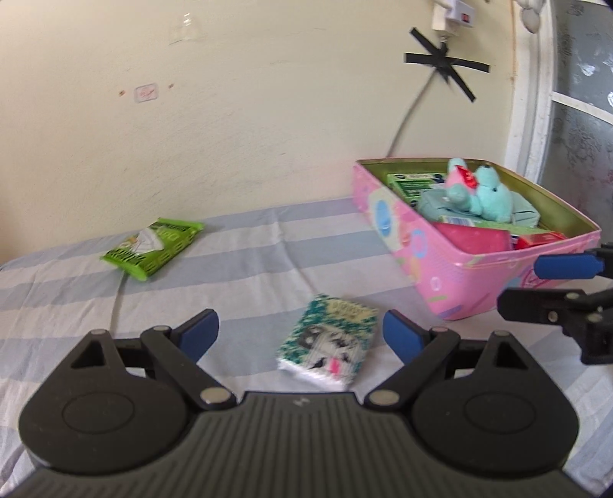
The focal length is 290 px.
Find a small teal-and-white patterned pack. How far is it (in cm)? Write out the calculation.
Position in the image: (329, 341)
Endpoints: (296, 323), (366, 357)
Apparent size = √((366 − 296)² + (357 − 323)²) = 78 px
Actual size ≈ 5.9 cm
Distance = focal length × actual size / apparent size = 290 × 5.9 / 78 = 21.9 cm
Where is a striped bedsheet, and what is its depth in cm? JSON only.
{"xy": [238, 268], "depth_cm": 32.0}
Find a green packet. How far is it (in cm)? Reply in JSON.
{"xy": [153, 247], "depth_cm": 32.7}
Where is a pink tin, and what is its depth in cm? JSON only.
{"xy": [452, 276], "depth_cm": 21.4}
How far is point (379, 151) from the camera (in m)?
0.470
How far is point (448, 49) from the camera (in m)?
0.384
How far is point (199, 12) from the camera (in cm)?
28.0
